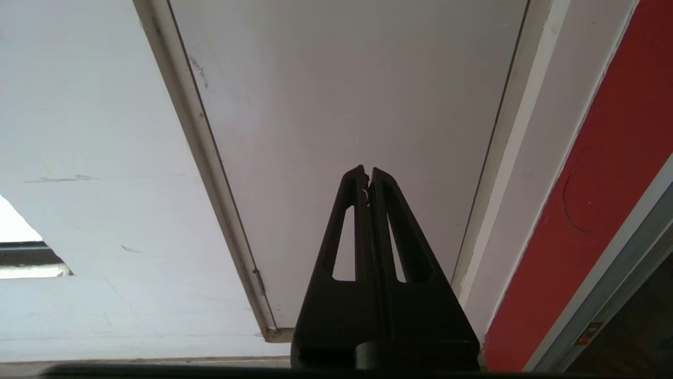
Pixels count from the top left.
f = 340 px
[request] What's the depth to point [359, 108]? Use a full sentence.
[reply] Point [359, 108] sits 0.592 metres from the camera.
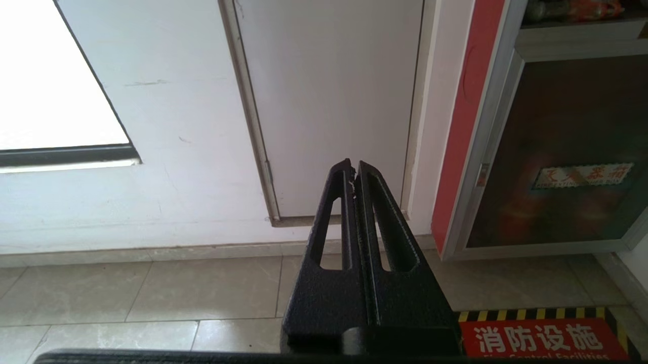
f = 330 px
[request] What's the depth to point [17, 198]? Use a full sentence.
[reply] Point [17, 198] sits 1.348 metres from the camera.
